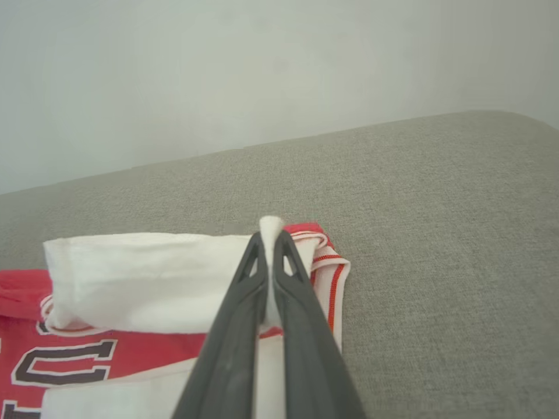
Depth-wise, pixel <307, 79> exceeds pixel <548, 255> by 31.6 centimetres.
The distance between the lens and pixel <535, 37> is 42.5 centimetres.
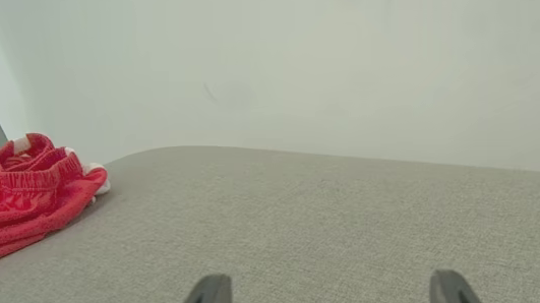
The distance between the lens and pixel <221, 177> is 48.6 centimetres.
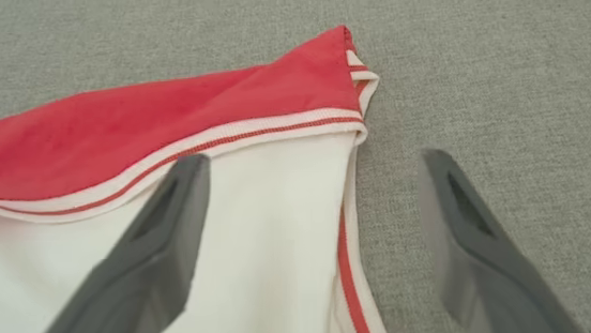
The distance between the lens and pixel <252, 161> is 19.2 centimetres.
